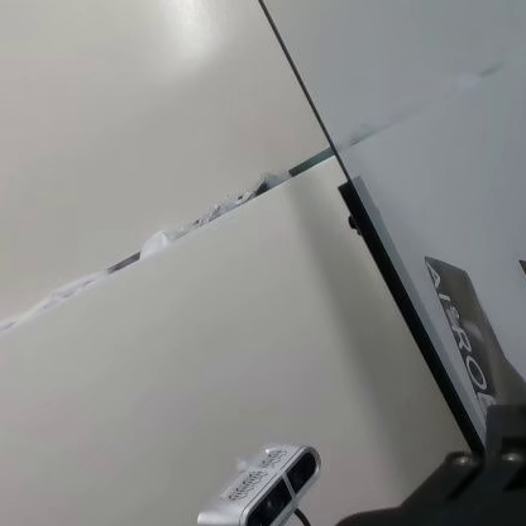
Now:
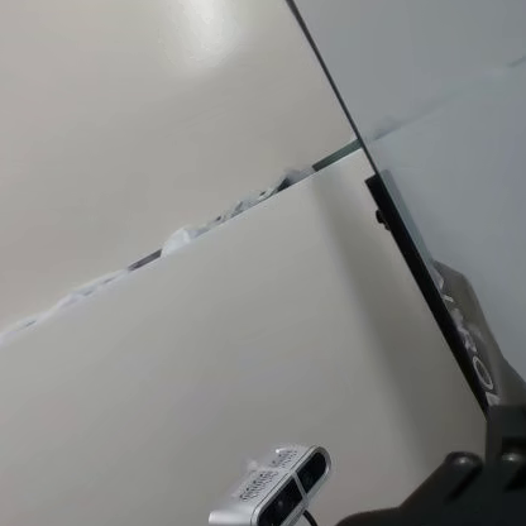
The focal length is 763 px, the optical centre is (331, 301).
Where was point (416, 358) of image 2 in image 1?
[391, 360]
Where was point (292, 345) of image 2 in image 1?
[269, 347]
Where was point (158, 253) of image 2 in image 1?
[137, 256]
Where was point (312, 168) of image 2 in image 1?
[289, 173]
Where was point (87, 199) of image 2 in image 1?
[68, 201]
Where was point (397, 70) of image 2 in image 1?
[362, 84]
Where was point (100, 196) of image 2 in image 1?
[80, 199]
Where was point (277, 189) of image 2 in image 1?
[255, 193]
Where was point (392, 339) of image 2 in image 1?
[367, 341]
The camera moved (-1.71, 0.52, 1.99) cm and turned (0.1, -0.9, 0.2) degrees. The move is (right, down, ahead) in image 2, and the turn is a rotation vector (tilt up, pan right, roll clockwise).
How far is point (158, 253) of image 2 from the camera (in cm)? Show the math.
Same point in image 1: (137, 256)
Lens distortion: small
Corrected for the turn = (137, 256) rotated by (-0.1, 0.9, -0.2) degrees = (150, 258)
Shift in x = 150 - 158 = -8 px, too small to triangulate
Depth ≈ 114.1 cm
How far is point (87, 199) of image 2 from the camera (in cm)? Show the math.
Same point in image 1: (68, 201)
Lens distortion: small
Corrected for the turn = (68, 201) rotated by (-0.1, 0.9, -0.2) degrees = (81, 204)
Shift in x = 81 - 87 = -6 px, too small to triangulate
Depth ≈ 115.4 cm
